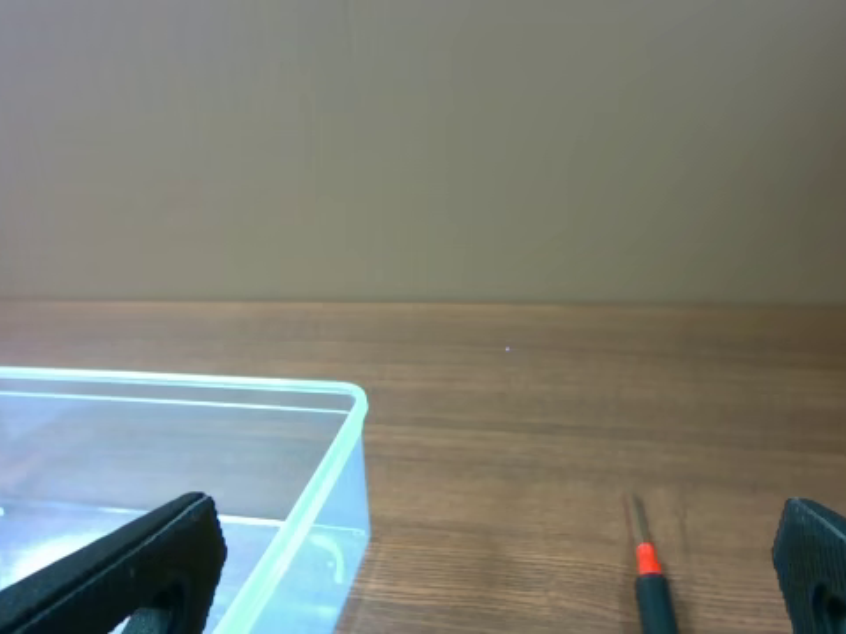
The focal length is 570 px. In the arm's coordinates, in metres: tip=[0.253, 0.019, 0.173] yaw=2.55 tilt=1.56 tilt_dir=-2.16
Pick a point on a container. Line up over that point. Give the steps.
Container: at (76, 446)
Going straight down, the gripper lands: below the picture
Offset right in the picture ≈ -0.281 m
Offset up in the picture ≈ 0.219 m
Picture right, in the arm's axes = (cos(yaw), sin(yaw)) = (cos(2.55), sin(2.55)) = (-0.830, 0.558)
Picture up, in the arm's axes = (-sin(yaw), cos(yaw)) = (-0.558, -0.830)
Move = offset right * picture right + offset up * picture up = -0.281 * (-0.830, 0.558) + 0.219 * (-0.558, -0.830) = (0.111, -0.339) m
New position = tip + move = (0.253, 0.019) + (0.111, -0.339) = (0.364, -0.320) m
Distance to move = sqrt(0.111^2 + (-0.339)^2) = 0.357 m
Lined up before moving (within 0.02 m)? 0.357 >= 0.02, so no
